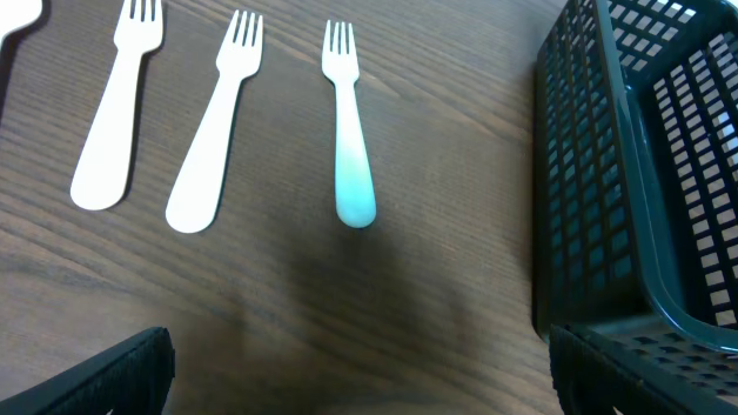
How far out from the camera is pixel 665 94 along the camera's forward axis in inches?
12.14

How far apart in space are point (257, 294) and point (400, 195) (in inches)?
3.89

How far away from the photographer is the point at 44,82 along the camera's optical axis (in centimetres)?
20.8

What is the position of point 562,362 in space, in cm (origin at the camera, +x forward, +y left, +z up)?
(9.0, -4.6, -3.7)

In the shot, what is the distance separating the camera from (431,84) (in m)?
0.289

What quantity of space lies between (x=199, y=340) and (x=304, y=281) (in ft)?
0.174

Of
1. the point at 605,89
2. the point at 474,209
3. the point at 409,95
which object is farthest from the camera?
the point at 409,95

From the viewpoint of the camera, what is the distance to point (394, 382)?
17.7 centimetres

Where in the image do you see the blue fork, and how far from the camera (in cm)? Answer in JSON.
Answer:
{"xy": [348, 125], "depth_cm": 24.4}

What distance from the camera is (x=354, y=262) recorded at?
0.660 feet

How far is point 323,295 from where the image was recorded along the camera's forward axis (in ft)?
0.618

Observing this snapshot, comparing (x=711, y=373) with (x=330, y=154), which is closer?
(x=711, y=373)

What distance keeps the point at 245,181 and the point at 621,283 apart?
182 mm

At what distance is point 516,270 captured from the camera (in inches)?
8.79

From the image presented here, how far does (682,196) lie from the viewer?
26.2 centimetres

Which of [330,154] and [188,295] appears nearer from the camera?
[188,295]

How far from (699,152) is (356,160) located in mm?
239

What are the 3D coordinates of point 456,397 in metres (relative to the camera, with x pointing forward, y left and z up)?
(0.180, -0.041, -0.090)

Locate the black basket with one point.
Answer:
[649, 172]
